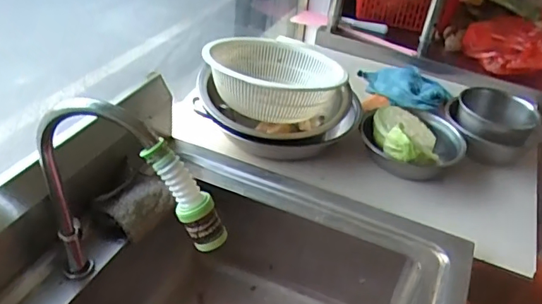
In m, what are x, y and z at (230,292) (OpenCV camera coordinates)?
(-0.074, 0.256, 0.898)

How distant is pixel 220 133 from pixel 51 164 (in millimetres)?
371

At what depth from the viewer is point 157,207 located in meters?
0.753

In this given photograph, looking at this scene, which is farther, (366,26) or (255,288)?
(366,26)

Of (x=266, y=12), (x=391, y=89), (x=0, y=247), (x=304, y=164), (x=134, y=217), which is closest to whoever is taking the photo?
(x=0, y=247)

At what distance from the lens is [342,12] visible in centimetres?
136.8

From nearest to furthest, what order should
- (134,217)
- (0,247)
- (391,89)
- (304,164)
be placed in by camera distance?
(0,247)
(134,217)
(304,164)
(391,89)

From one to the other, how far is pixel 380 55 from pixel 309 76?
31.6 cm

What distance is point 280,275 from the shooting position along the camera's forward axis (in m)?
0.881

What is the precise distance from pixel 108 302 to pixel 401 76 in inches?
31.61

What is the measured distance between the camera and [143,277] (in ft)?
2.807

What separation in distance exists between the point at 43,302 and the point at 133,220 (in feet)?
0.527

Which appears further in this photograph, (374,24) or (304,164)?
(374,24)

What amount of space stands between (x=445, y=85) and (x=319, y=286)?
587 millimetres

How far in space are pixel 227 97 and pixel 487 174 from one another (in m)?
0.513

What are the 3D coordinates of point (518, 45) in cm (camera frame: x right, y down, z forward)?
(56.7, -24.4, 112.6)

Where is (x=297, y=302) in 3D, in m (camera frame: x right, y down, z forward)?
(0.047, 0.268, 0.874)

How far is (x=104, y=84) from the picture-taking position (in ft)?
2.671

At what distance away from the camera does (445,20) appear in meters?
1.259

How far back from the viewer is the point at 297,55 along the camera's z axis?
3.315 feet

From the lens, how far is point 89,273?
26.40 inches

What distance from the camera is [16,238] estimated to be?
668 mm

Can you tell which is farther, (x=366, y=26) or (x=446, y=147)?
(x=366, y=26)
